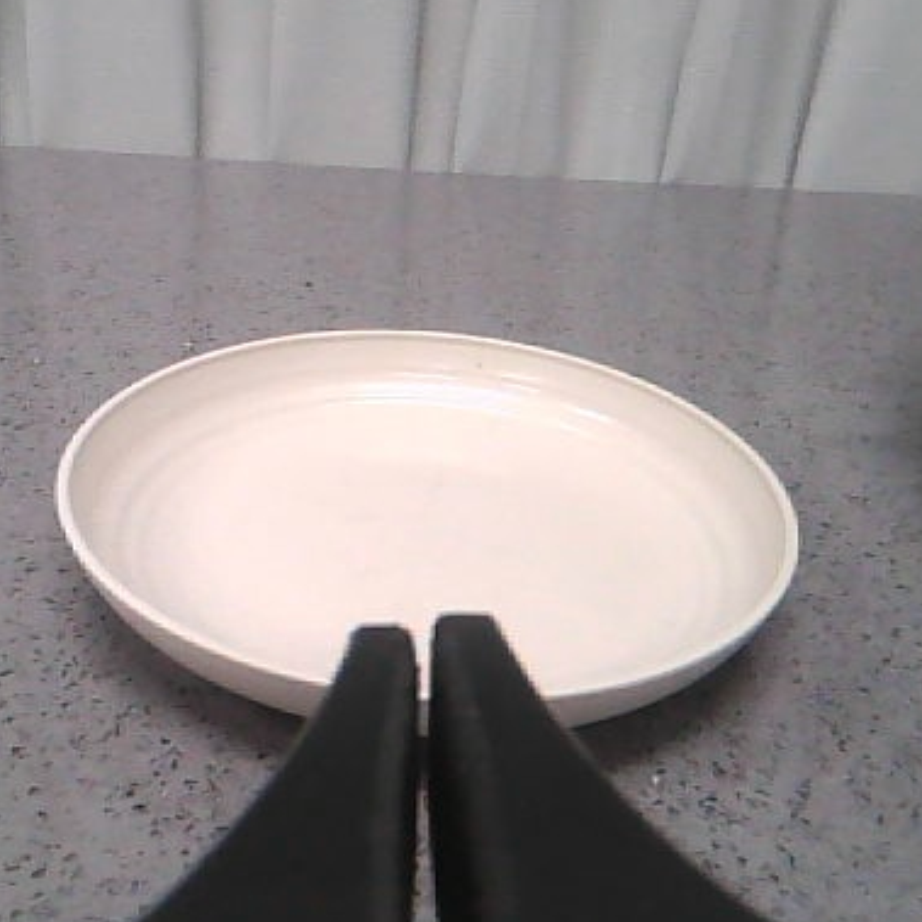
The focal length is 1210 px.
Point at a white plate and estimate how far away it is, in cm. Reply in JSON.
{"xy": [417, 512], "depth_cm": 35.0}
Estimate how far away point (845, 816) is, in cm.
26.2
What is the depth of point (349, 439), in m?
0.38
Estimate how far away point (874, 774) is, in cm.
27.5
